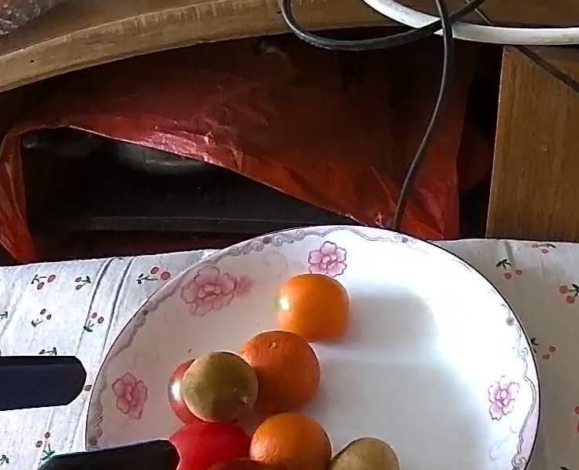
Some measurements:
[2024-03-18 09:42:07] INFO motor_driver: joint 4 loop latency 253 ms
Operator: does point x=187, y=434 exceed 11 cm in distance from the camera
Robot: Yes
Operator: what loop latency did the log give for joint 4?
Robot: the log gave a loop latency of 253 ms for joint 4.
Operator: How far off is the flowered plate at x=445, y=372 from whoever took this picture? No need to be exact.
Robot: Around 24 cm
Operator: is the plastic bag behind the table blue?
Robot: no, it's red
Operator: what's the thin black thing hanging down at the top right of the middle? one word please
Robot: cable
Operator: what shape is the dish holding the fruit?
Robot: round
